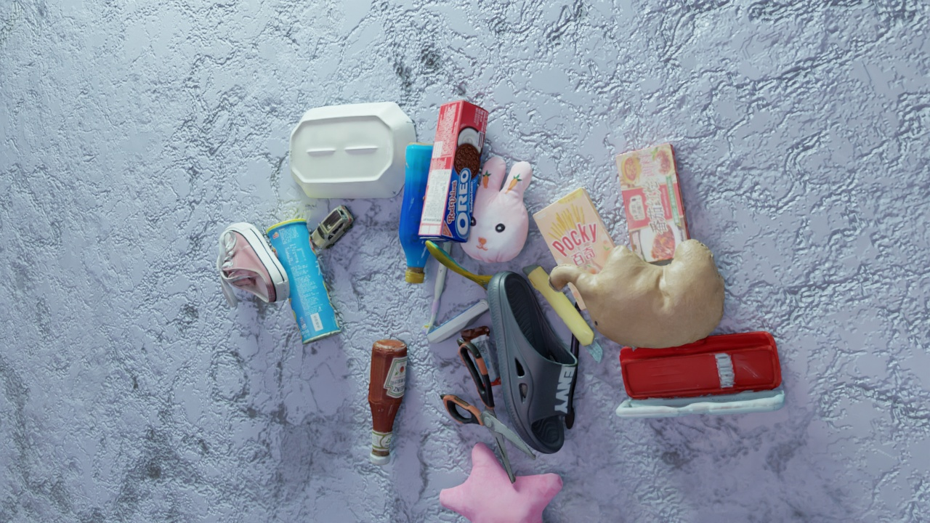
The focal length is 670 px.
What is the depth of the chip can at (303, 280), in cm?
116.1
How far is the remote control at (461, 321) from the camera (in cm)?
103.2
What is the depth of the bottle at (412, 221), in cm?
104.7
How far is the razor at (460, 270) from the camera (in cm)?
101.3
